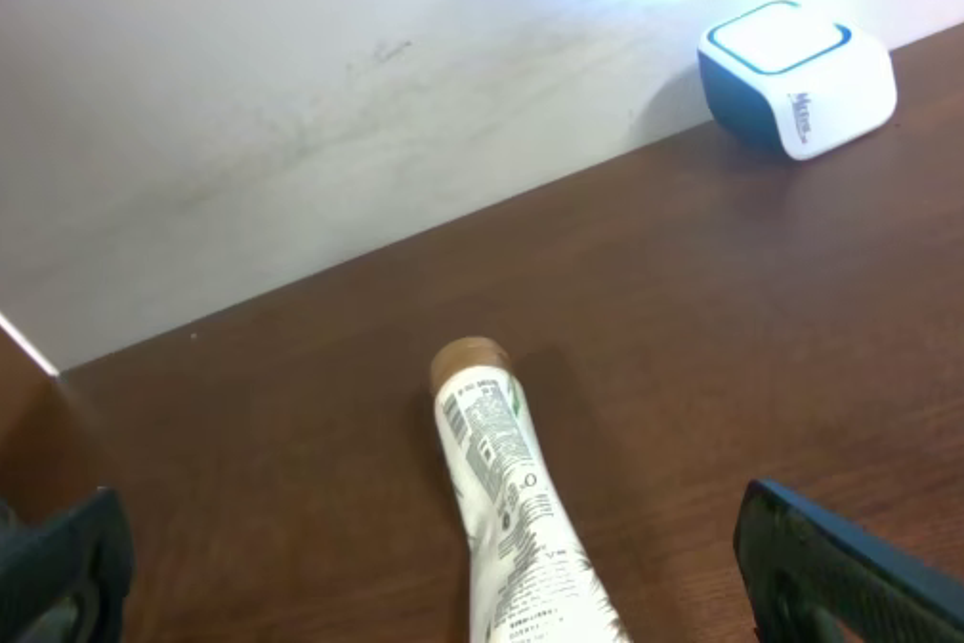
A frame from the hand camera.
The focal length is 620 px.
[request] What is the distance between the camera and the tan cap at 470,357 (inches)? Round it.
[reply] roughly 13 inches
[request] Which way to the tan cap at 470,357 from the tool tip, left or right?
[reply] right
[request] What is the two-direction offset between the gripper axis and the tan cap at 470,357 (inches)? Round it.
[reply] right: 1 inch, then down: 4 inches
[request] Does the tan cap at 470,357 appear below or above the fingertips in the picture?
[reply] above
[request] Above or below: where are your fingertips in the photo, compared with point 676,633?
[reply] above
